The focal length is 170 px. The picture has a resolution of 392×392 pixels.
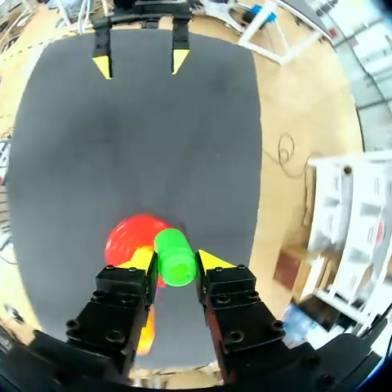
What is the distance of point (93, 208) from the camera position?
1.069 feet

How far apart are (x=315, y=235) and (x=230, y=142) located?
57.21 inches

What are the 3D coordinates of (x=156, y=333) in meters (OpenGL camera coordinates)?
(-0.108, -0.416, -0.387)

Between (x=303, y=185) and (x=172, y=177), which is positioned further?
(x=303, y=185)

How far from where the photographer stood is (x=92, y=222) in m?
0.328

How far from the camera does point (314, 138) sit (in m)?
1.388

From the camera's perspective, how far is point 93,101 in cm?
29.8

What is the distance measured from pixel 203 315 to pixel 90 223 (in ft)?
1.274

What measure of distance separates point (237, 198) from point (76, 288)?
1.560 ft

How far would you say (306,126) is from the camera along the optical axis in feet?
4.444

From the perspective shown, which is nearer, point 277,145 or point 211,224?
point 211,224

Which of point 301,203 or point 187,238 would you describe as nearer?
point 187,238

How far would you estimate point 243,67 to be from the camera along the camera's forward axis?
0.364m

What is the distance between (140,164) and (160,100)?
0.497 ft

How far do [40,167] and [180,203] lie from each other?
1.153 ft

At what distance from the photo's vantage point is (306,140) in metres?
1.362

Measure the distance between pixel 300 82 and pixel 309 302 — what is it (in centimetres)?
225.8

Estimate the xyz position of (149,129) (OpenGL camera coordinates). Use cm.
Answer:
(-9.6, 14.0, -33.6)

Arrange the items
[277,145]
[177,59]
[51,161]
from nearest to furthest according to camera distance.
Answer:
[177,59] < [51,161] < [277,145]

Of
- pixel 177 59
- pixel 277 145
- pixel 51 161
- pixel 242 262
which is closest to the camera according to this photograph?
pixel 177 59

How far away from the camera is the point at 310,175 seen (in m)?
1.394

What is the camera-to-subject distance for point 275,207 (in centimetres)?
132.9

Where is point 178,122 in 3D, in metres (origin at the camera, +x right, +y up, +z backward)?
(-0.036, 0.159, -0.346)
